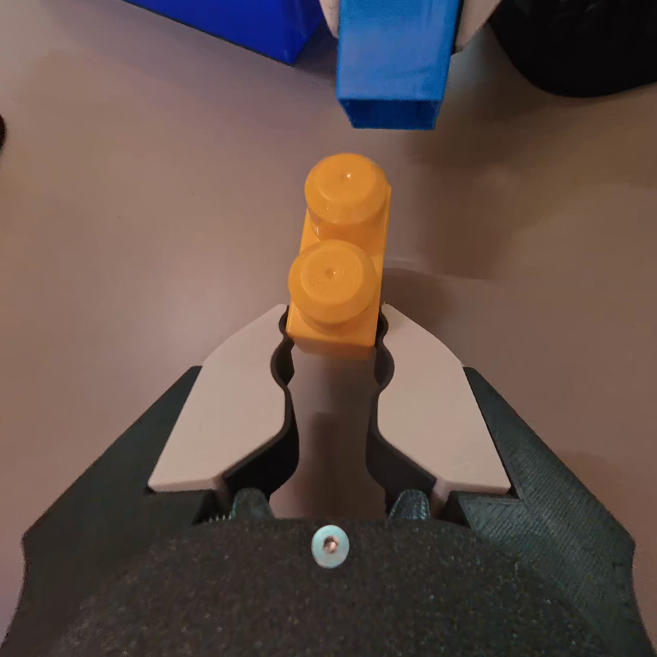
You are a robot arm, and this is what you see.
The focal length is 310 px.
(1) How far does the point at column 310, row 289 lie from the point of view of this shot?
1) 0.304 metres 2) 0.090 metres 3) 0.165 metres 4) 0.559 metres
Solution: 2)
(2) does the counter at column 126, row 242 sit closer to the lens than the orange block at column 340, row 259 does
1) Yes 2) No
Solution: 2)
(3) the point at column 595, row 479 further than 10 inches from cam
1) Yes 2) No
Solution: 2)
